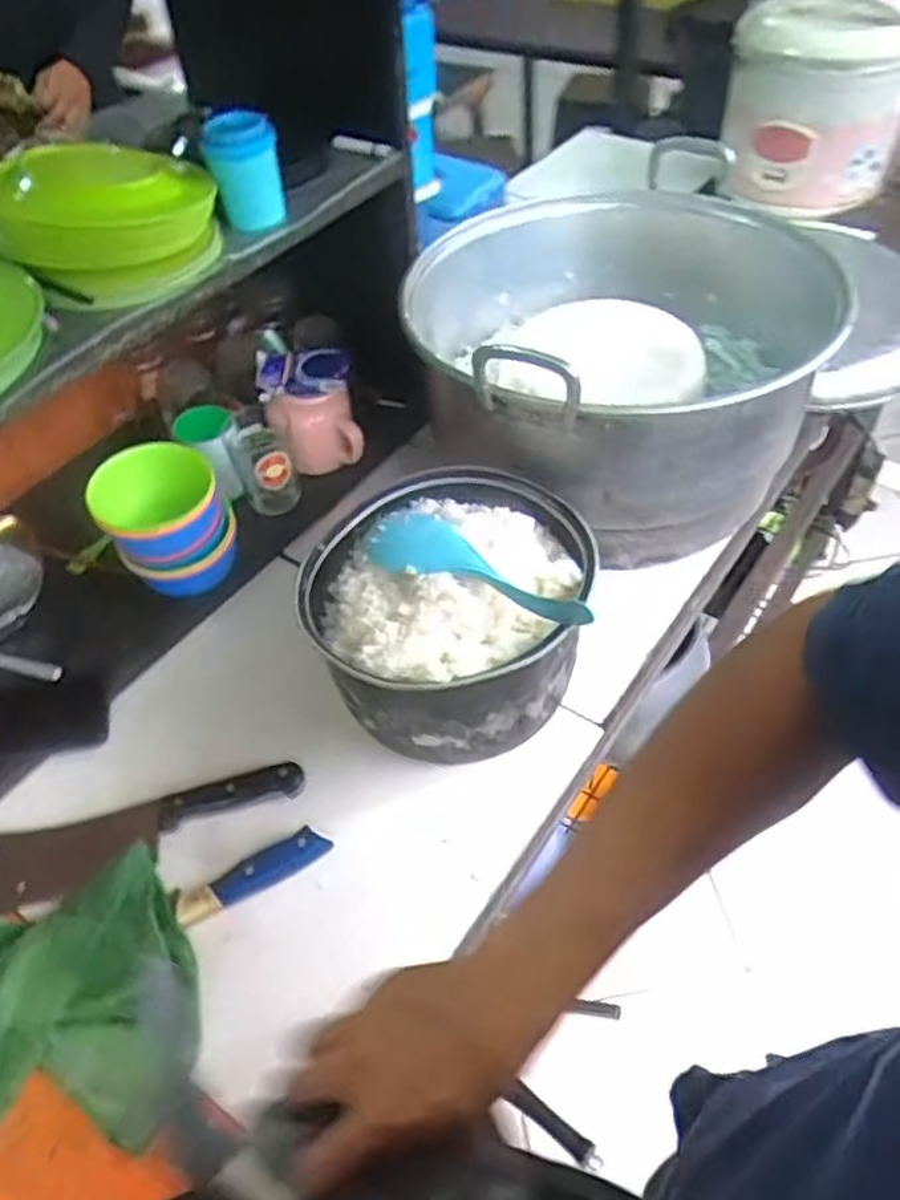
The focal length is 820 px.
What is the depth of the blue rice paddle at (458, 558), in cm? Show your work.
Edge pixels: (365, 540), (592, 612)
Real size ~ 18.1 cm
Apparent size = sqrt((592 - 365)**2 + (612 - 540)**2) = 238 px
Distance from the camera = focal length * real size / apparent size = 820 * 18.1 / 238 = 62.4 cm
